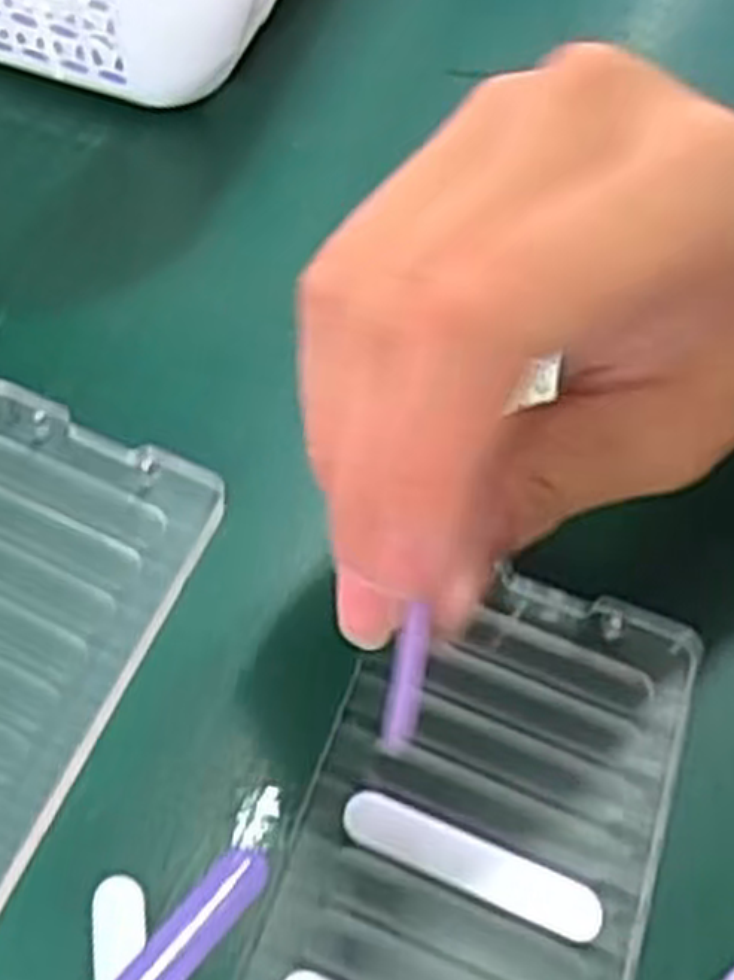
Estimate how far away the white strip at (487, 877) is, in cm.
23.0
